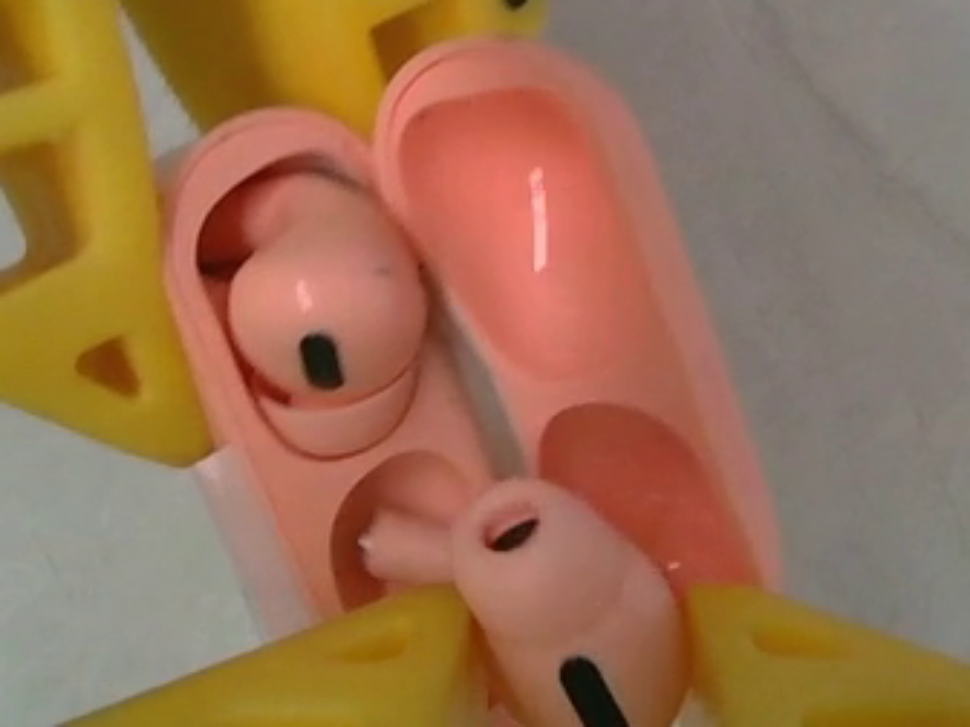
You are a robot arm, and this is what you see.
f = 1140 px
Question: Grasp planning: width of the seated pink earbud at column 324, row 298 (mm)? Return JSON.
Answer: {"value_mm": 16}

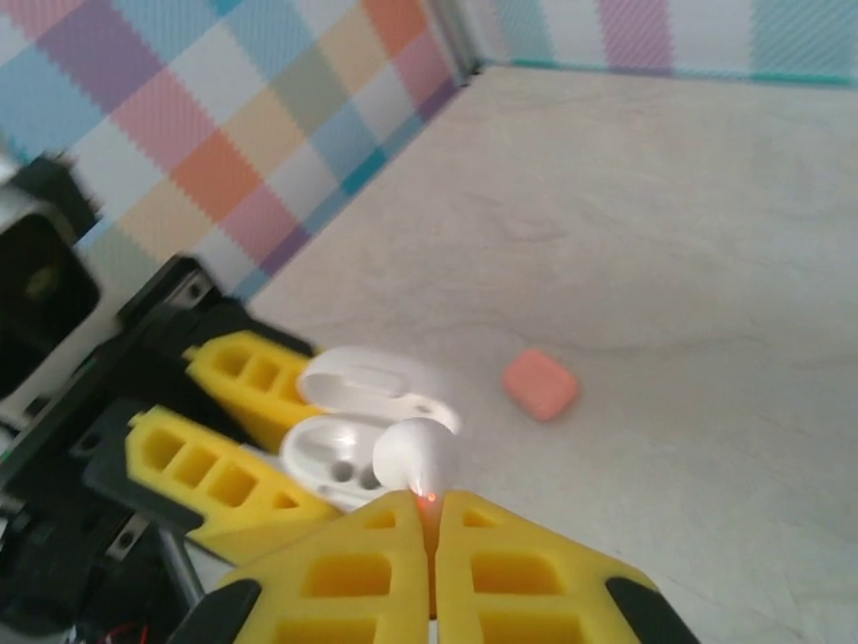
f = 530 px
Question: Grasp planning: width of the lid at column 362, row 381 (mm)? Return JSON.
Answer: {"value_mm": 18}

